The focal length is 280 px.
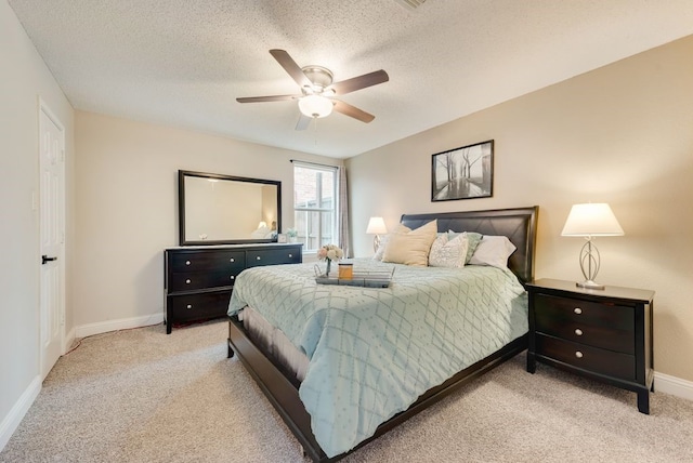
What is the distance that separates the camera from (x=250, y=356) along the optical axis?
2.05 meters

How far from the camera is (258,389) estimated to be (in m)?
2.02

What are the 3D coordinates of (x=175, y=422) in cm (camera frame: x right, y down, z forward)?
(-103, 115, 168)

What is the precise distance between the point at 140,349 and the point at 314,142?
3.29m

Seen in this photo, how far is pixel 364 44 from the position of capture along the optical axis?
1.98 meters

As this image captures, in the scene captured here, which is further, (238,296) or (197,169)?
(197,169)

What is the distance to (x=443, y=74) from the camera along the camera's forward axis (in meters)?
2.37

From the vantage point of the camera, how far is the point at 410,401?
1.45m

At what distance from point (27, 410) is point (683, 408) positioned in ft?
13.8

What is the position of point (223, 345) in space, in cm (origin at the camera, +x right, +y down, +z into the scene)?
(-124, 115, 281)

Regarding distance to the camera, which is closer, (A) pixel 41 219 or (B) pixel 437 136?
(A) pixel 41 219

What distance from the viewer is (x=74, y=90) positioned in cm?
264

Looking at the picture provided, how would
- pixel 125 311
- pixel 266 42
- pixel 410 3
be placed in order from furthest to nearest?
pixel 125 311 > pixel 266 42 > pixel 410 3

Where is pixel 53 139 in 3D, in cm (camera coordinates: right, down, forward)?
(-258, -81, 245)

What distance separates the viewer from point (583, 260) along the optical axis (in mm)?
2385

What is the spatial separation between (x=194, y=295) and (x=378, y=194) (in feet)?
9.69

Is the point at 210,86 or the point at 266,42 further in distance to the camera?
the point at 210,86

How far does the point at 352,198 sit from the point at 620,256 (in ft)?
11.8

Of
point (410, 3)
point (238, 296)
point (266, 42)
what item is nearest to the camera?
point (410, 3)

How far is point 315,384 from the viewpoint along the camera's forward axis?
3.99 feet

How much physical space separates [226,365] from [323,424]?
5.14 ft

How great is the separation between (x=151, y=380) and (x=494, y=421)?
96.7 inches

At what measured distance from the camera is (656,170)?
2.04m
